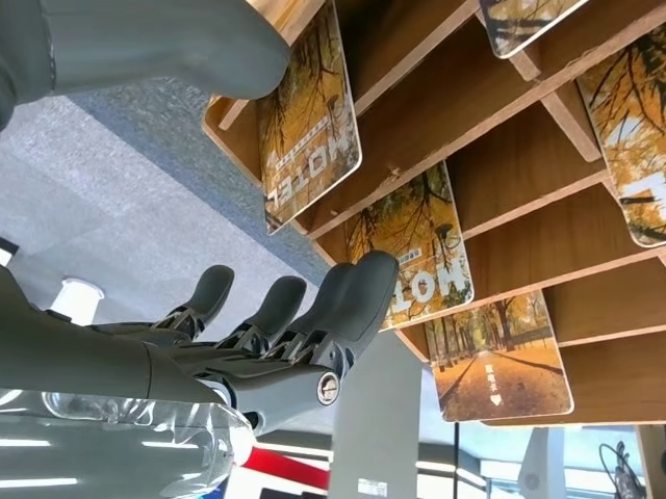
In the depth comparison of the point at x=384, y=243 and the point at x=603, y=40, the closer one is the point at x=603, y=40.
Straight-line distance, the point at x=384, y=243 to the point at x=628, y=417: 92 mm.
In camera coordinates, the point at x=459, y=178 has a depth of 144 mm.
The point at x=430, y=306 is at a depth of 138 mm.
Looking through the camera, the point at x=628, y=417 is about 144 mm away.
